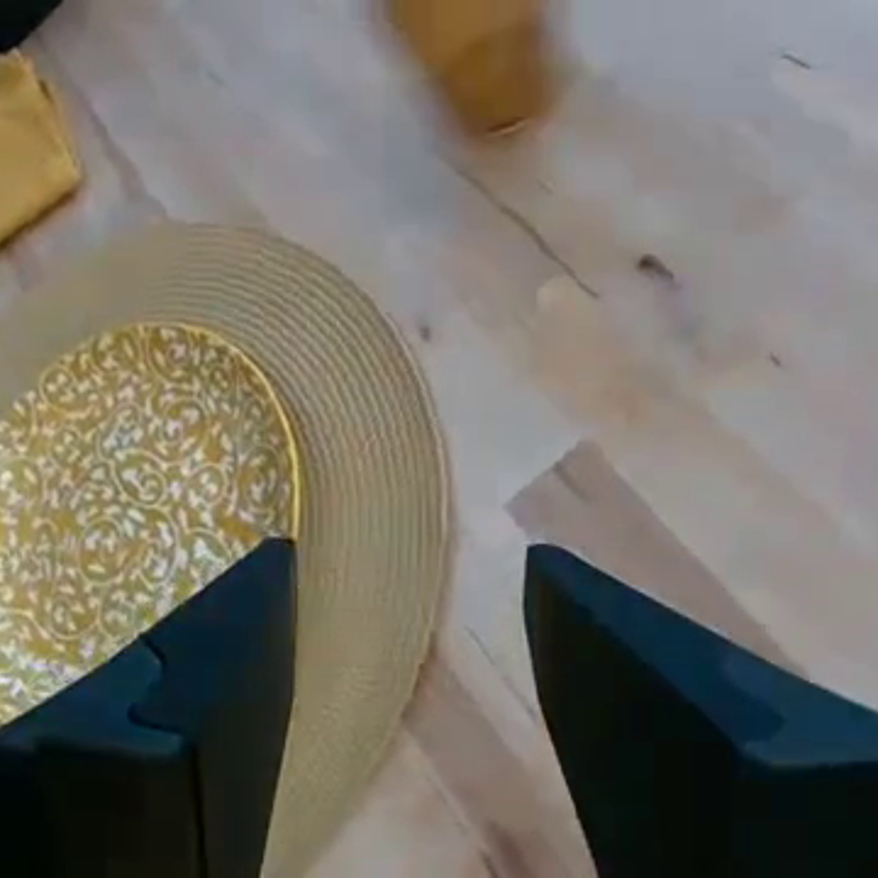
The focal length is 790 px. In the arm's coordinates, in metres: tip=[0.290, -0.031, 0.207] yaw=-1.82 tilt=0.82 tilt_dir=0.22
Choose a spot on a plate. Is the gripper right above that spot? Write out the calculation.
Plate: pixel (132, 486)
Going straight down, the gripper lands at: (623, 671)
Offset right in the image: about -0.239 m
Offset up in the image: about 0.102 m
Image right, in the arm's axes = (cos(yaw), sin(yaw)) = (cos(-1.82), sin(-1.82)) = (-0.247, -0.969)
Image up, in the arm's axes = (-sin(yaw), cos(yaw)) = (0.969, -0.247)
Move = offset right * image right + offset up * image up = -0.239 * (-0.247, -0.969) + 0.102 * (0.969, -0.247) = (0.158, 0.206) m
New position = tip + move = (0.290, -0.031) + (0.158, 0.206) = (0.448, 0.175) m
Distance to move = sqrt(0.158^2 + 0.206^2) = 0.260 m
Lined up (within 0.02 m)? 0.260 >= 0.02, so no
